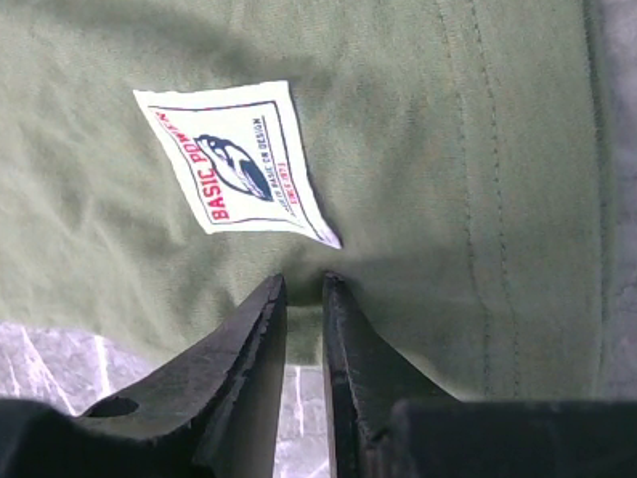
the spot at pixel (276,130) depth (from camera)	5.2 in
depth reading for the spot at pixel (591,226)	4.5 in
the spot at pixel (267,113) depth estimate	5.2 in
